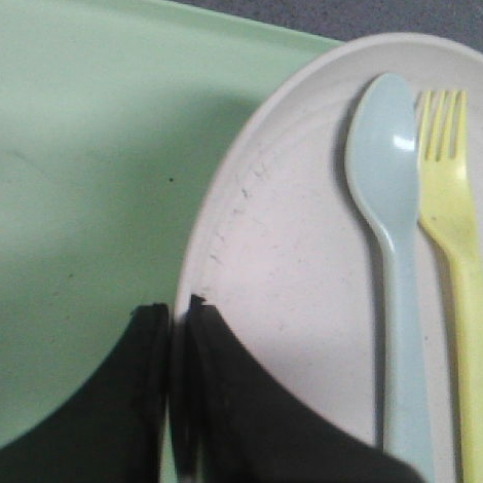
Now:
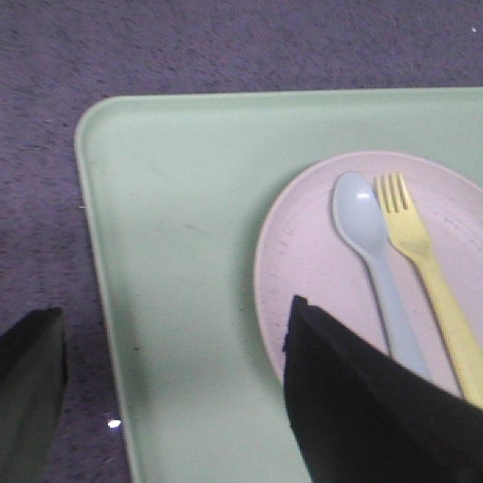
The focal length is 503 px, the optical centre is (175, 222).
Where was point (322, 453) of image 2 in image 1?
on the gripper
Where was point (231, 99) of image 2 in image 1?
out of view
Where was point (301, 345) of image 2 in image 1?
on the gripper
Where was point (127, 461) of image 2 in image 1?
out of view
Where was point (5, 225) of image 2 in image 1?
out of view
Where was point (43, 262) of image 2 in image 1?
out of view
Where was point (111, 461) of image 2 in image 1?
out of view
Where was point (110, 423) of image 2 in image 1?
out of view
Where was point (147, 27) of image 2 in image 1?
out of view
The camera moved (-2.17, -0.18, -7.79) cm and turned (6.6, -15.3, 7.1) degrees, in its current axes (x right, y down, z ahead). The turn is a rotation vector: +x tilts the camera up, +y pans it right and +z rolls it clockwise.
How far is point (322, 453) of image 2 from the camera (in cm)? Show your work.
Same point in image 1: it moves with the camera, so can't triangulate
Depth by eye ~ 9.8 cm
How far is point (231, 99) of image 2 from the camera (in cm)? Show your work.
Same point in image 1: out of view, so can't triangulate
Depth by eye ~ 34.1 cm
